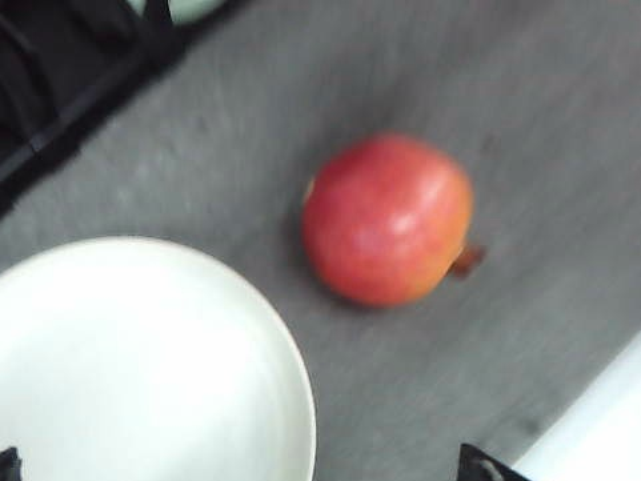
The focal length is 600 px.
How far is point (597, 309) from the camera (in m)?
0.327
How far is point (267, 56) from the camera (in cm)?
38.8
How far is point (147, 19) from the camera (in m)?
0.365
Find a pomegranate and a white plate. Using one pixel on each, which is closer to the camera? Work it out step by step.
Pomegranate: pixel (388, 207), depth ≈ 27.2 cm
White plate: pixel (141, 379), depth ≈ 32.4 cm
Comparison: 27.2 < 32.4
Closer: pomegranate
